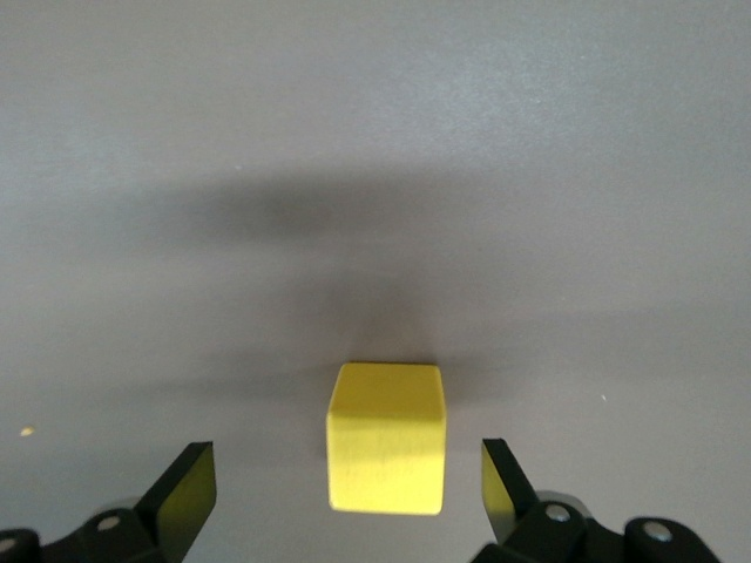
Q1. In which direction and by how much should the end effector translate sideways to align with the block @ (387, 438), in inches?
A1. Roughly 0.6 inches right for the block @ (387, 438).

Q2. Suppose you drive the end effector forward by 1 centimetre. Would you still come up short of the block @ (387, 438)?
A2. Yep

